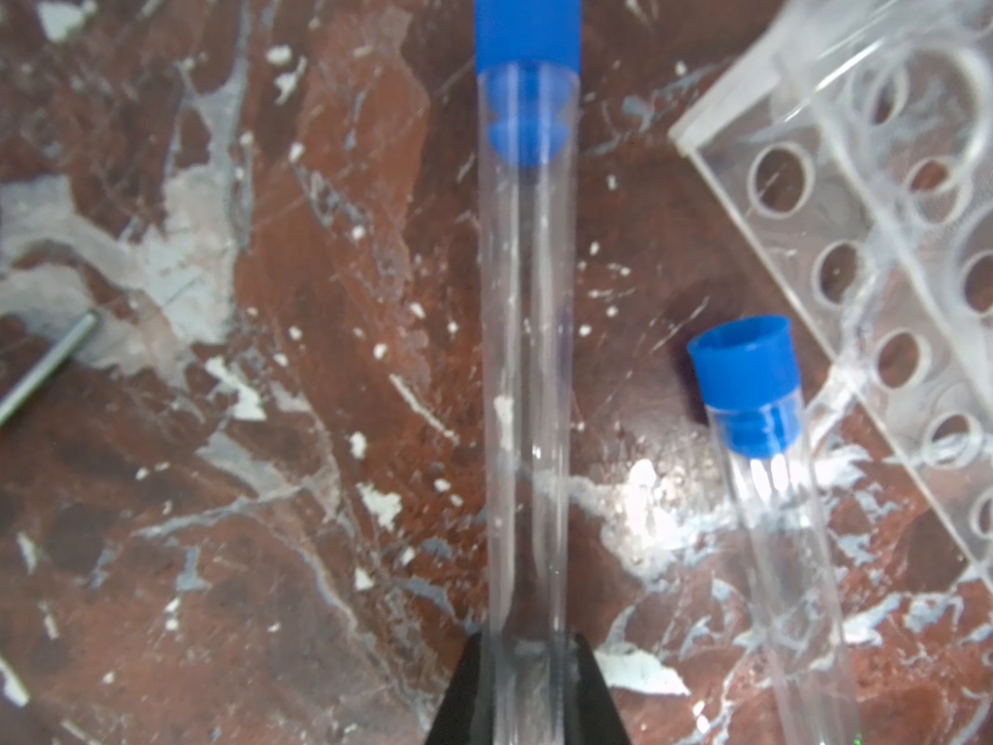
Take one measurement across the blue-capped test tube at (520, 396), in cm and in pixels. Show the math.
Physical size ≈ 1.6 cm
Opposite edges: (484, 396), (570, 396)
Size in pixels = 570 - 484 = 86 px
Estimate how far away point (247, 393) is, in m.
0.084
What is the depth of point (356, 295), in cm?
8.2
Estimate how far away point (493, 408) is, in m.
0.086
